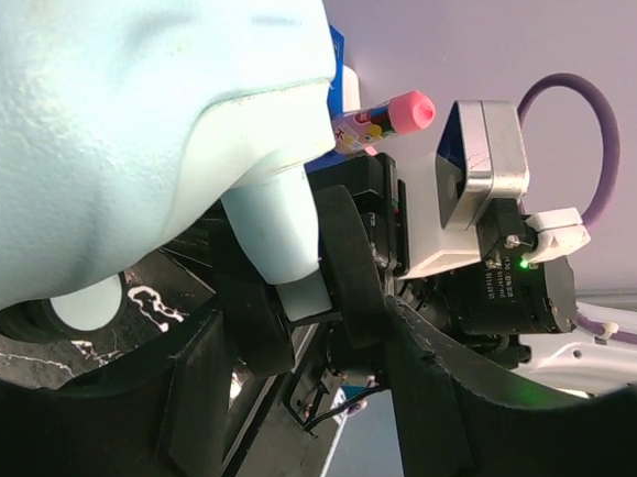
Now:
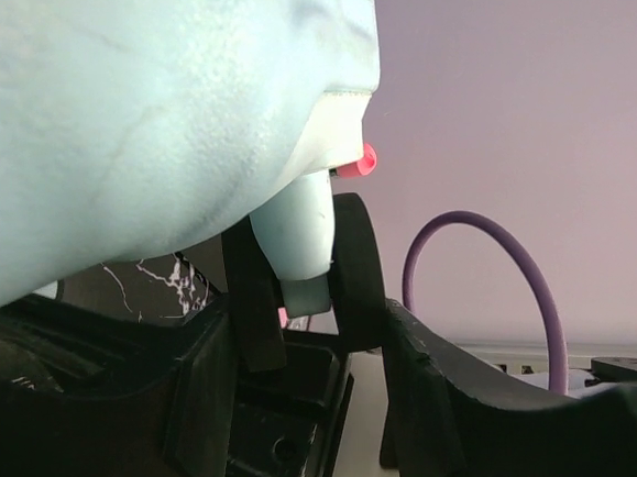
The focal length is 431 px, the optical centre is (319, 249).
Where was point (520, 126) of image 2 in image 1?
[605, 45]
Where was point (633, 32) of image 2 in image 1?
out of view
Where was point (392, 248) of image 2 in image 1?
hidden
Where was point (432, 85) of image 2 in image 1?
[494, 17]
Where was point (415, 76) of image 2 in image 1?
[473, 11]
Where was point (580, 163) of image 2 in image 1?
out of view
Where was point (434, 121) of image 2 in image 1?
[500, 58]
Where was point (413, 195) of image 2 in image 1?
hidden
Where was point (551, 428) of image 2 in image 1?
on the gripper
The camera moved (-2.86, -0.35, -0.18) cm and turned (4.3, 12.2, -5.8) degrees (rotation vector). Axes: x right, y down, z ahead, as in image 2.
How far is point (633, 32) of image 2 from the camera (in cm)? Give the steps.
Same point in image 1: out of view, so can't triangulate
Depth: about 45.6 cm
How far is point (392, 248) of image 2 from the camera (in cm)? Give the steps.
Same point in image 1: hidden, so can't triangulate
Depth: about 70.6 cm
